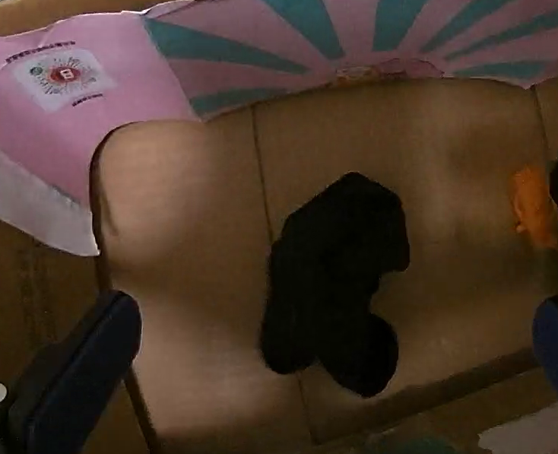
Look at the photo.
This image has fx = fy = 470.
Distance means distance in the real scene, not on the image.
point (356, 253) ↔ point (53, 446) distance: 12.8 cm
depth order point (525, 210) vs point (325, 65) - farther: point (525, 210)
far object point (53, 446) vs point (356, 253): point (356, 253)
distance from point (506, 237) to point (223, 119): 13.3 cm
